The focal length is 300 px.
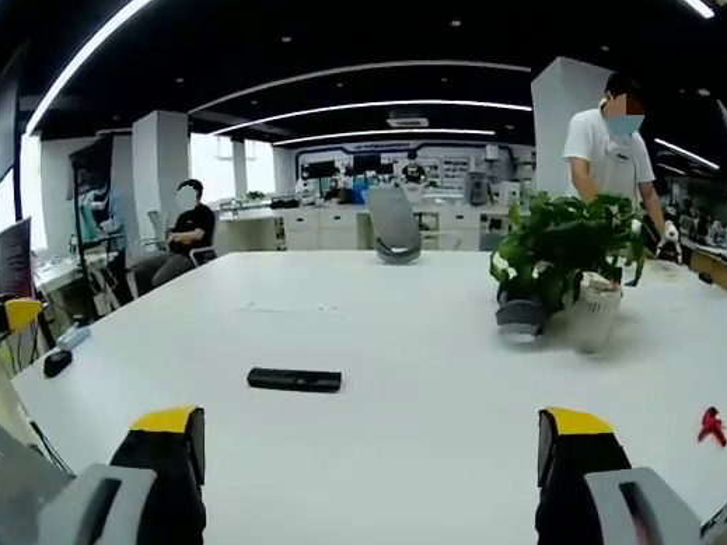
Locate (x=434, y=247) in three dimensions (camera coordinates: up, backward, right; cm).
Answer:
(19.6, -223.1, 54.9)

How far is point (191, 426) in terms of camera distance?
0.083 m

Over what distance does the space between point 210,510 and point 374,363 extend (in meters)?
0.337

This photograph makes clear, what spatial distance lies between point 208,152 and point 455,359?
4206mm

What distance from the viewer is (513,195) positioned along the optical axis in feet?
7.702

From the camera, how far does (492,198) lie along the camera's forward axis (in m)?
2.499

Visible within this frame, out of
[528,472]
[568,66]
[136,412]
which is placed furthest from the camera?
[568,66]

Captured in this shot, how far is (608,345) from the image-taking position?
427 millimetres

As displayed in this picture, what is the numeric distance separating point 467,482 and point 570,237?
0.470m

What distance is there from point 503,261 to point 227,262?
1.013 m

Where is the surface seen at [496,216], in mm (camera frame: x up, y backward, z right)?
(446, -2129, 1038)

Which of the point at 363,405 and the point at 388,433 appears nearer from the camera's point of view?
the point at 388,433

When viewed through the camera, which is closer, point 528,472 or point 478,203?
point 528,472

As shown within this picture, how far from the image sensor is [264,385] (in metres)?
0.414

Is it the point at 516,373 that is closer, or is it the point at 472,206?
the point at 516,373

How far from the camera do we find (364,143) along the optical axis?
4.314m

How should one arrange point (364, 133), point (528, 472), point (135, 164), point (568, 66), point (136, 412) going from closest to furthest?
point (528, 472) < point (136, 412) < point (568, 66) < point (135, 164) < point (364, 133)

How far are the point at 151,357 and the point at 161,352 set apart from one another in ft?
0.086

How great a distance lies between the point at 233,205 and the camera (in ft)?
11.144

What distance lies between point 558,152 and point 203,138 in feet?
13.376

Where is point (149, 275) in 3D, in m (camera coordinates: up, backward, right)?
(-0.008, -1.776, -1.587)

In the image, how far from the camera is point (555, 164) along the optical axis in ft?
5.825

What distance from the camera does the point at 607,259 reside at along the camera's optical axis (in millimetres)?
464
